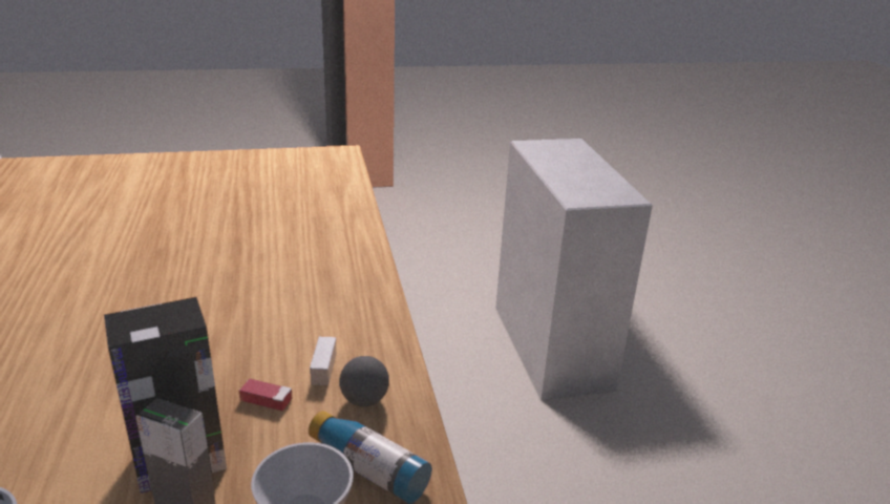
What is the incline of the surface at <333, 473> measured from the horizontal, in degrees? 59°
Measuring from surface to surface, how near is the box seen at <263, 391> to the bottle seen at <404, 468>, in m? 0.06 m
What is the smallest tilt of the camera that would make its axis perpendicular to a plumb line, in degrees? 29°
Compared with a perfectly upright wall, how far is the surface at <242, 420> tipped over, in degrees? 90°
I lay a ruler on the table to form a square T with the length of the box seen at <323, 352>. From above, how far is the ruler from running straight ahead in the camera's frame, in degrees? 89°
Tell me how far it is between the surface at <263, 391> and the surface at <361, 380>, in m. 0.12 m
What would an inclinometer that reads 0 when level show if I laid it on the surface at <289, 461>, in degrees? 66°
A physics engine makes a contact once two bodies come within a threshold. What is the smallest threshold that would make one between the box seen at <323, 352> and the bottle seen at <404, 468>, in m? 0.08 m
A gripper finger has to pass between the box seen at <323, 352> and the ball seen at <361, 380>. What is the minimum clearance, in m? 0.02 m
